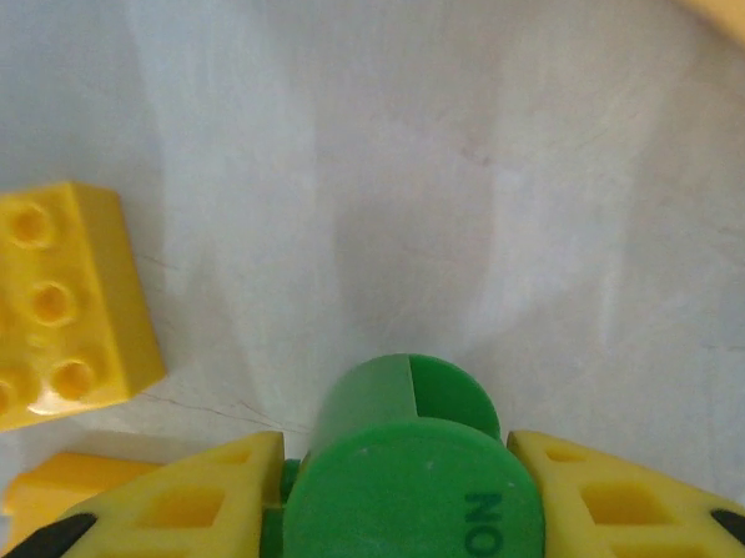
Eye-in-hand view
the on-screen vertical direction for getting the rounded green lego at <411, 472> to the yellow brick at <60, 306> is up
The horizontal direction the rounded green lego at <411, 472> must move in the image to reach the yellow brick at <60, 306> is left.
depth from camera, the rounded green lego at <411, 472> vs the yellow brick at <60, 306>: closer
